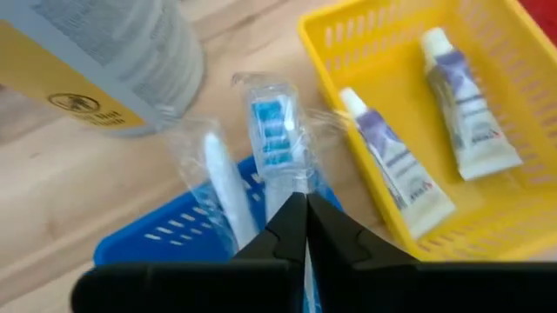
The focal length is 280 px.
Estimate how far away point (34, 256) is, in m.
0.19
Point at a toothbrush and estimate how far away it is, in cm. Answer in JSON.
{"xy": [224, 177], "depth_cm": 13.6}
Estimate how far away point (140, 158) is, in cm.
20.1
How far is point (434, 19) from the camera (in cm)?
18.2
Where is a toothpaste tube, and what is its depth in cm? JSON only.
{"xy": [486, 155], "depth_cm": 16.4}
